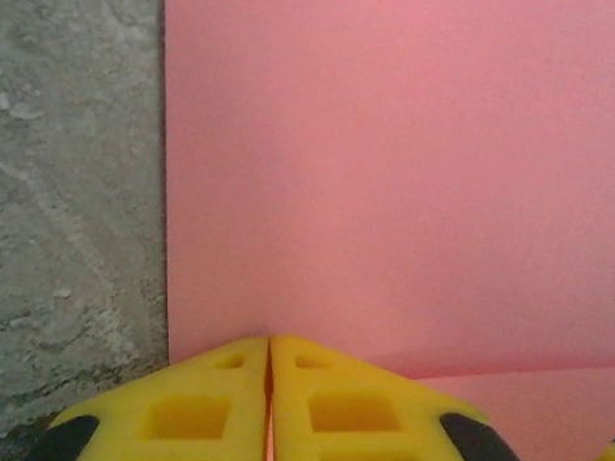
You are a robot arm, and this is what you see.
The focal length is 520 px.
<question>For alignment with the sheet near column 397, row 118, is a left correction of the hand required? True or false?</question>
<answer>False.</answer>
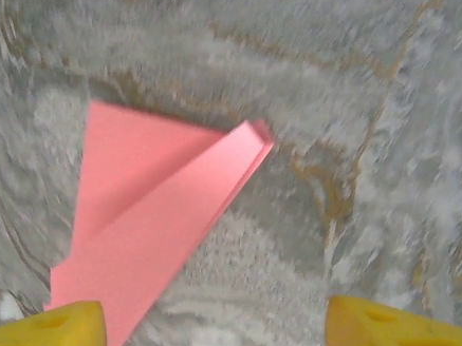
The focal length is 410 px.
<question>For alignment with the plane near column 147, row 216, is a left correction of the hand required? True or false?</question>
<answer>True.</answer>
